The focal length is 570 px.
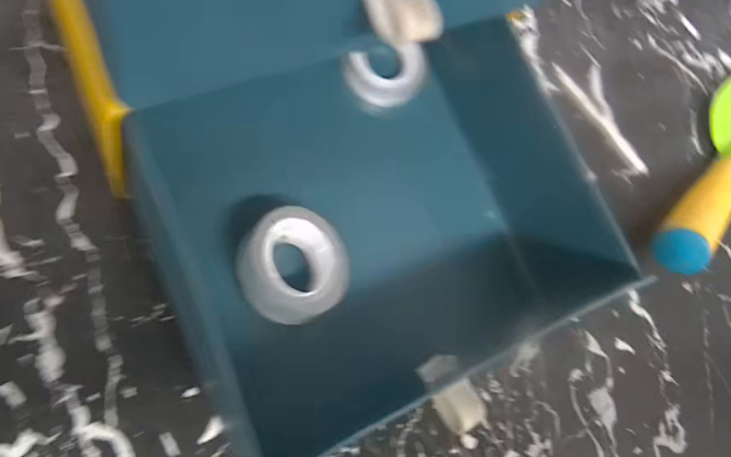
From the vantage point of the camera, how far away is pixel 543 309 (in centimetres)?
31.5

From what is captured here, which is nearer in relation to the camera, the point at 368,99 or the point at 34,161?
the point at 34,161

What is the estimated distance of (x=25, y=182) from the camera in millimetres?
242

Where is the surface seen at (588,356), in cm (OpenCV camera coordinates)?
(11.4, 6.5, 32.0)

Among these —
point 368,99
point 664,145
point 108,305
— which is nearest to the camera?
point 108,305

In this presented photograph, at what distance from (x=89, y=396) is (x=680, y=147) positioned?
370 mm

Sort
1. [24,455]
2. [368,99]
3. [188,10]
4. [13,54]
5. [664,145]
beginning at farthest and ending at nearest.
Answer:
1. [664,145]
2. [368,99]
3. [13,54]
4. [24,455]
5. [188,10]

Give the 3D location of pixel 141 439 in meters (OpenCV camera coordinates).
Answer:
(-0.095, 0.084, 0.223)

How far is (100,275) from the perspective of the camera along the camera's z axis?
240mm

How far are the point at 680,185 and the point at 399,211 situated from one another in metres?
0.189

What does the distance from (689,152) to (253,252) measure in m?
0.290

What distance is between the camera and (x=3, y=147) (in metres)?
0.244

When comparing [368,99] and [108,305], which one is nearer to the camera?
[108,305]

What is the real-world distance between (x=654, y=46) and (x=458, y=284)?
8.85 inches

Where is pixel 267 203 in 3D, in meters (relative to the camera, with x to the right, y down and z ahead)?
(-0.050, -0.011, 0.280)

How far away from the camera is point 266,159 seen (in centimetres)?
28.7

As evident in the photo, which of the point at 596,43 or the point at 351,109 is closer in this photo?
the point at 351,109

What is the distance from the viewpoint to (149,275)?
24.8cm

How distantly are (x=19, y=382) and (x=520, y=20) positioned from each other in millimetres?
341

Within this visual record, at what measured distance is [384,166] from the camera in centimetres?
31.1

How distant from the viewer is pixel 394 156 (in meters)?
0.315

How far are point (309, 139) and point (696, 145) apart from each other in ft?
0.833

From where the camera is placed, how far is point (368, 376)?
26.9cm
